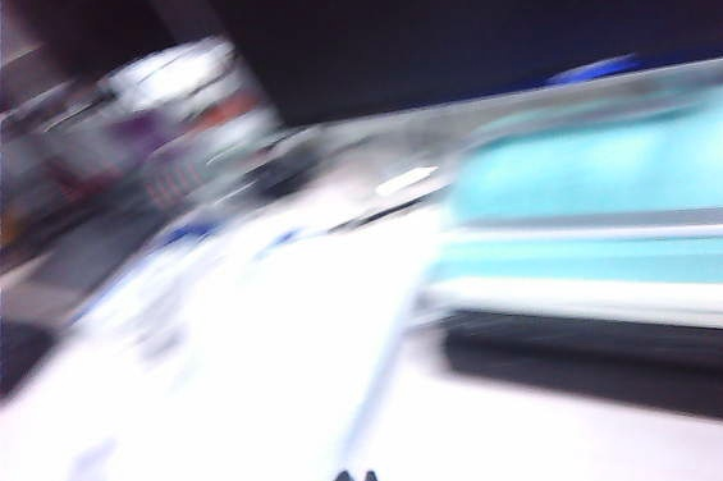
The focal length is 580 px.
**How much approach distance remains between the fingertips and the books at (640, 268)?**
Approx. 23.5 centimetres.

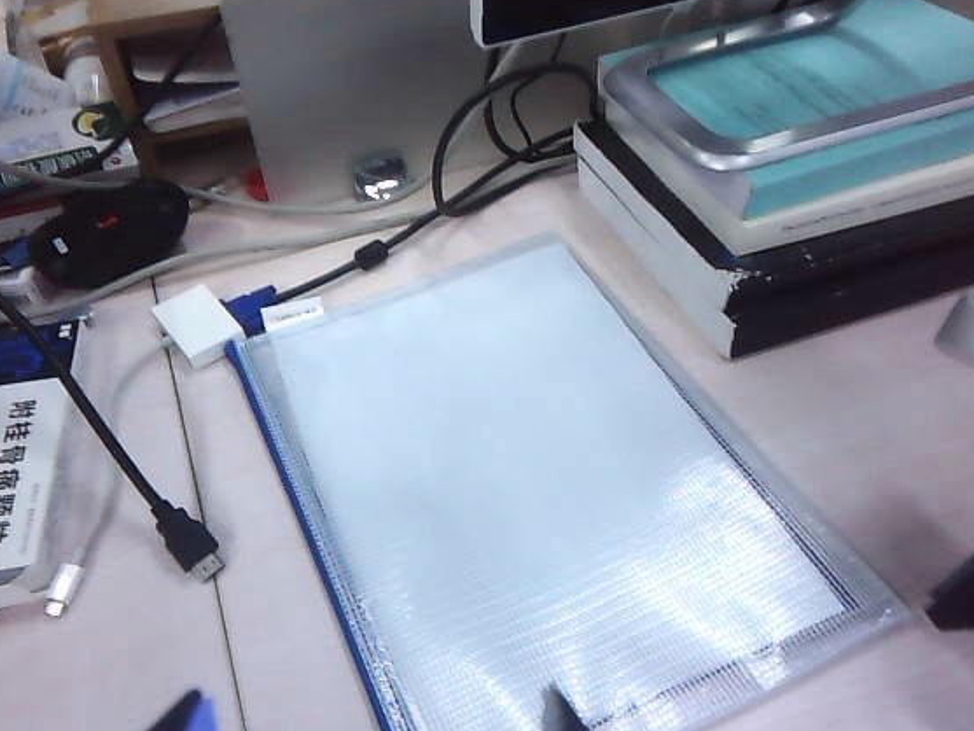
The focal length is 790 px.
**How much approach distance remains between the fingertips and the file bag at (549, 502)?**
Approx. 28.1 centimetres.

